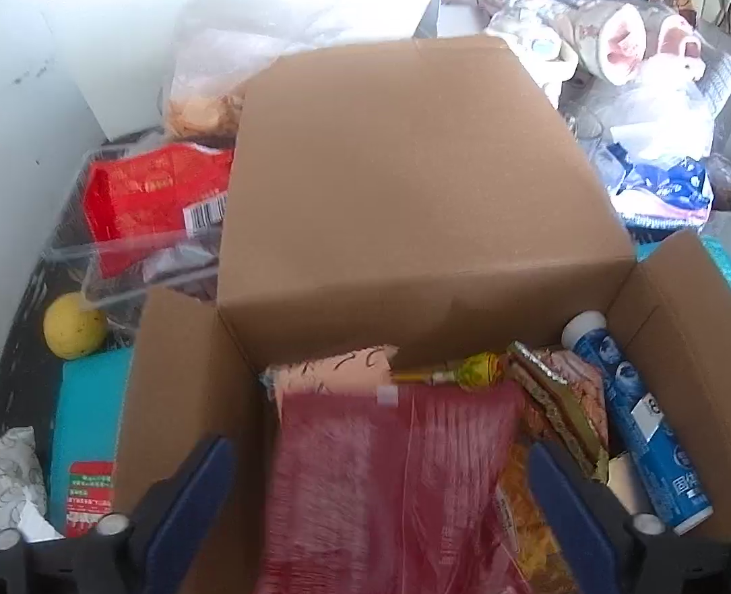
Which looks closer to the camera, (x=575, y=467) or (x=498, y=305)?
(x=575, y=467)

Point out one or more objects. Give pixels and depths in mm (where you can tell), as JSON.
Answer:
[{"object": "pink-green packet", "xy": [565, 402], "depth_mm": 171}, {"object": "blue tube", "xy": [636, 427], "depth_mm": 173}, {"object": "dark red snack bag", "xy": [398, 514]}, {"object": "red packet", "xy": [148, 199], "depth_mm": 284}, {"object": "open cardboard box", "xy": [424, 190], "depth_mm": 222}, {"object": "yellow ball", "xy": [75, 325], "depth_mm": 265}]

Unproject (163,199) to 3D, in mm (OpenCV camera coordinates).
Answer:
(-156, -77, 288)

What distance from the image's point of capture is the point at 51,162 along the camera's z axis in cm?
44.5

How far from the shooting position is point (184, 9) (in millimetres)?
253

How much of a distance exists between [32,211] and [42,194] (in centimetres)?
3.4

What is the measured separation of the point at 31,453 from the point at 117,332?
126mm

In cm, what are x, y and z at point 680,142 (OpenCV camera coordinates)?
(30.3, -15.7, 29.5)

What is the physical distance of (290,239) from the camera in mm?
210

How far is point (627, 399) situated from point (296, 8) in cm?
36.6

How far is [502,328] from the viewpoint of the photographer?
0.236 m

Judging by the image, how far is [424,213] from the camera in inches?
8.42

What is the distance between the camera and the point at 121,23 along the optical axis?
25.6cm

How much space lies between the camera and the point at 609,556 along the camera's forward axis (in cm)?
5.7

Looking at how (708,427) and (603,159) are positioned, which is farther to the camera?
(603,159)

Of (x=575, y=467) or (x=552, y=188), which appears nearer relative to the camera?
(x=575, y=467)

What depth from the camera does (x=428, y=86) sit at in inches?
10.85

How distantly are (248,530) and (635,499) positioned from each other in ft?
0.642
